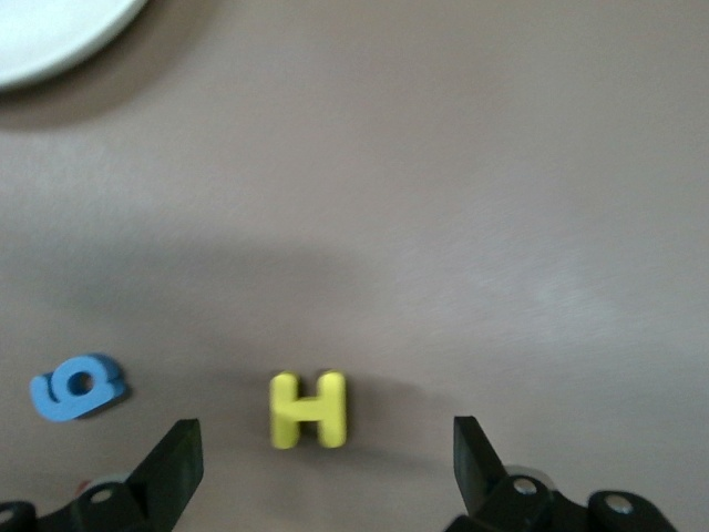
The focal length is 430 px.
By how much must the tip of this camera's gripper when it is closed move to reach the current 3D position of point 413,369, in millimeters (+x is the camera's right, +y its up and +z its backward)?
(36, 14, -27)

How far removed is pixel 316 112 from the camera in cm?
19.4

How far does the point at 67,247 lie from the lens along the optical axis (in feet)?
0.62

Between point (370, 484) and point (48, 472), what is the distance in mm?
141

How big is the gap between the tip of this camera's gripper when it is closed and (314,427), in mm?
29

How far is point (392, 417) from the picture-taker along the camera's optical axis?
190mm

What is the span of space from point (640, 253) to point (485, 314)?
77 mm

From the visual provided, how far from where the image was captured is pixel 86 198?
0.19 m

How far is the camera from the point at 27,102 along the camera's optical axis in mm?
192

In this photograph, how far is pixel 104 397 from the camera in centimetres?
18.2

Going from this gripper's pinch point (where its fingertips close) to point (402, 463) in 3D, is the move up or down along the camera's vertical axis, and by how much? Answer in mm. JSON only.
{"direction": "down", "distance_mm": 27}

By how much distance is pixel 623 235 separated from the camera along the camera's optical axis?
0.638ft

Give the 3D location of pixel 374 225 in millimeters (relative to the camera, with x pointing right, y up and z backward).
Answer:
(8, 19, -193)

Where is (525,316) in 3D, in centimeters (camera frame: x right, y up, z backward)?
(7.6, -2.2, -19.2)

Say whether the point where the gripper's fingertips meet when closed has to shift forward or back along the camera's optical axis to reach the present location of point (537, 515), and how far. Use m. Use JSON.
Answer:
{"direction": "back", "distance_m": 0.070}

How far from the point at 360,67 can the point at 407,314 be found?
11.4 centimetres

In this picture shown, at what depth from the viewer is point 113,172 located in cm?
19.2

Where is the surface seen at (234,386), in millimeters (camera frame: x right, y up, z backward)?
(-54, -52, -189)

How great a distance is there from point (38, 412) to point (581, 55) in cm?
29.4

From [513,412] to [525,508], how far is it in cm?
10.0

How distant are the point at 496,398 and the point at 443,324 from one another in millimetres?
41

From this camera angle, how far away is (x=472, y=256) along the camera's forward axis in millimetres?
193
